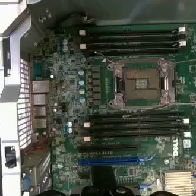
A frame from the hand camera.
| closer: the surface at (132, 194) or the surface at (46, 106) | surface at (132, 194) |
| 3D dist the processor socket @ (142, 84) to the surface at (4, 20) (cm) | 22.3 |
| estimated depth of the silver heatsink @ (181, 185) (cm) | 36.1 |
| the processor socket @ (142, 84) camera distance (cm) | 36.3 |
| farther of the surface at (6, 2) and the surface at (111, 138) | surface at (111, 138) |
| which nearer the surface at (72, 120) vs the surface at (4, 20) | surface at (4, 20) |
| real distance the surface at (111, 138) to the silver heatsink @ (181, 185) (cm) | 12.9 |
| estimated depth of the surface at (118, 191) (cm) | 11.0 |
